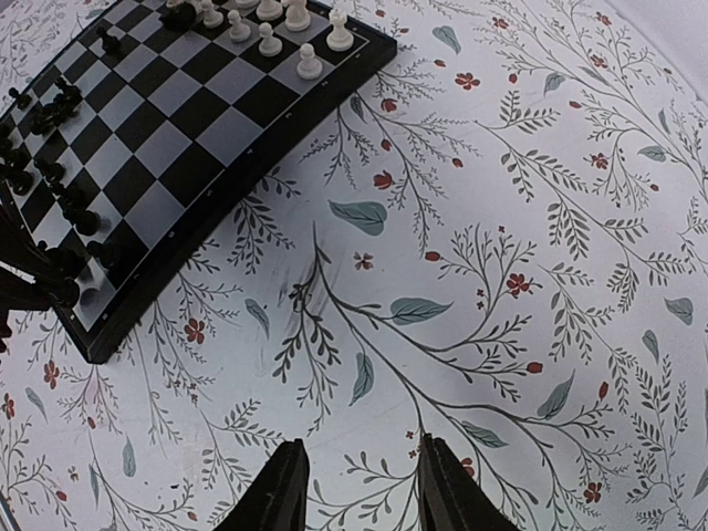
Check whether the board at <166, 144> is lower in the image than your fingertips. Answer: No
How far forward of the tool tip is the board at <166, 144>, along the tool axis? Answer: ~15.9 cm
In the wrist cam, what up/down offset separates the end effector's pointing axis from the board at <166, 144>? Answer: Up by 6.6 cm
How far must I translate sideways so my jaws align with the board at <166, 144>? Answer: Left by 11.9 cm
